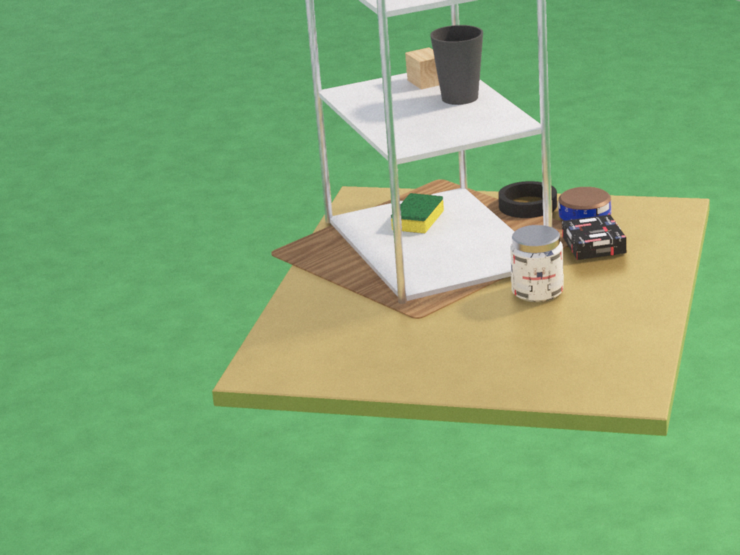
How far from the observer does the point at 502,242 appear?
2834 mm

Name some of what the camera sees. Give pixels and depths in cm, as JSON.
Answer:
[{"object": "can", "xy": [584, 203], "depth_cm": 288.0}]

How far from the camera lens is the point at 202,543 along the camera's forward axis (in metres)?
3.57

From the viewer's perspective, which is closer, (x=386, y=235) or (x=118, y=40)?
(x=386, y=235)

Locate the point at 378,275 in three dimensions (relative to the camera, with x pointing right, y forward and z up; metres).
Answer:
(0.013, 2.778, 0.003)

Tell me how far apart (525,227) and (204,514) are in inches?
49.95

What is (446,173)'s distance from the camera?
5.16m

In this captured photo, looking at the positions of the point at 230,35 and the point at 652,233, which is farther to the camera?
the point at 230,35

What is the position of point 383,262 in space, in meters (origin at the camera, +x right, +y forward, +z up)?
(0.021, 2.799, 0.023)

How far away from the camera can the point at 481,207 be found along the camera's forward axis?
2.96m

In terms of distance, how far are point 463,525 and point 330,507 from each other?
28.2 cm

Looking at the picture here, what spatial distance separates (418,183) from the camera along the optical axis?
201.22 inches

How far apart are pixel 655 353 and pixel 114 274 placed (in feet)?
8.07

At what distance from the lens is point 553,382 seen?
2448 mm

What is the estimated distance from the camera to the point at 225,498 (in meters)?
3.71

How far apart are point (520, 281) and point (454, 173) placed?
2.52 metres

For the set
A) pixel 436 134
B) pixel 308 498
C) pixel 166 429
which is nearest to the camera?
pixel 436 134

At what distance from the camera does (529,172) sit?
16.810ft
